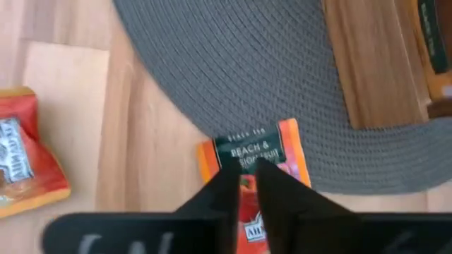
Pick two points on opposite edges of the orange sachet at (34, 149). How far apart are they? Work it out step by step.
True size ≈ 5.6 cm
Opposite edges: (34, 94), (34, 207)
Apparent size = 207 − 94 = 113 px
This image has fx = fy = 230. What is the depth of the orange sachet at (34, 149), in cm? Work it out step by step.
Depth = focal length × true size / apparent size = 230 × 5.6 / 113 = 11.4 cm
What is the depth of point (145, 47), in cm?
13.5
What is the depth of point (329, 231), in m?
0.044
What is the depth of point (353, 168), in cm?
15.8
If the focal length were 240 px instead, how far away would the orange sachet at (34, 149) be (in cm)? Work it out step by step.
Depth = focal length × true size / apparent size = 240 × 5.6 / 113 = 11.9 cm
